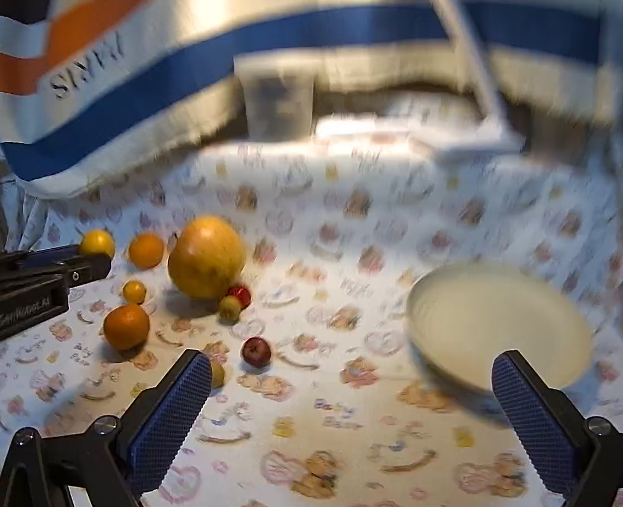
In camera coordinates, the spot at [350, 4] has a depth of 12.3 inches.
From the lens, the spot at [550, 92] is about 9.9 inches away.
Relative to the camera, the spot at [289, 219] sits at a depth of 16.0 inches.
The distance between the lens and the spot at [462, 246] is 14.9 inches.
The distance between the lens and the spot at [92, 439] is 2.3 inches.
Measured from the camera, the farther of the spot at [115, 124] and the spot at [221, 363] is the spot at [115, 124].
